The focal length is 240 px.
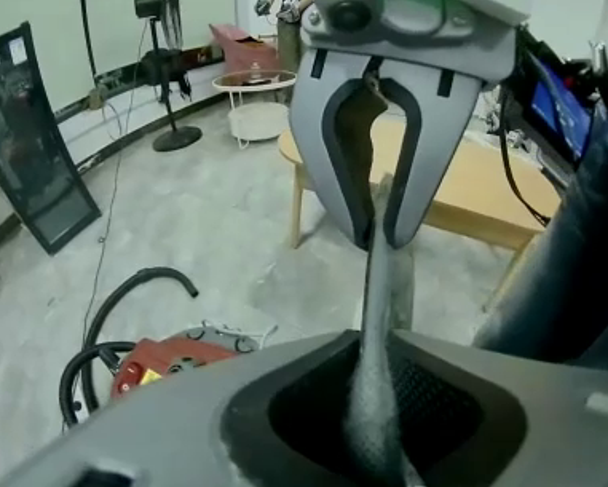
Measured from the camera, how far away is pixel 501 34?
57 millimetres

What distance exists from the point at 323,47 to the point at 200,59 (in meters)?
3.23

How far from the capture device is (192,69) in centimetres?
221.4

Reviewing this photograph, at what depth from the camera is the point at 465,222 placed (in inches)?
23.26

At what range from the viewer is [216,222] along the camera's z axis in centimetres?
123.1

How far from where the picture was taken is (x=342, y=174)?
0.12 metres

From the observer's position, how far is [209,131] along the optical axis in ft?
6.60

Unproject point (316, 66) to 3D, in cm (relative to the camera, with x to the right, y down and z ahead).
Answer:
(0.3, -9.4, 10.9)

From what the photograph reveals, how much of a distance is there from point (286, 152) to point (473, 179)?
61.3 centimetres

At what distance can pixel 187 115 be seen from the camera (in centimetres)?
232.7

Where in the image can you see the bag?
(377, 336)

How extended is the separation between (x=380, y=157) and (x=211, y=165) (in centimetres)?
128.6

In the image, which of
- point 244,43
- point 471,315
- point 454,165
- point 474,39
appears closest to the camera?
point 474,39

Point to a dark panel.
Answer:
[21, 139]

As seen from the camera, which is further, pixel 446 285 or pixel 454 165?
pixel 446 285

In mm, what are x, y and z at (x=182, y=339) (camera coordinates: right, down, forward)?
(-216, 168, 415)

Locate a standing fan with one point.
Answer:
(163, 18)

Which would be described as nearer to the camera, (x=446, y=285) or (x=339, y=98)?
(x=339, y=98)

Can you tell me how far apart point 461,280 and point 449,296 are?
11.5 cm

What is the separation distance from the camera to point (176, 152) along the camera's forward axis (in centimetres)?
177.6
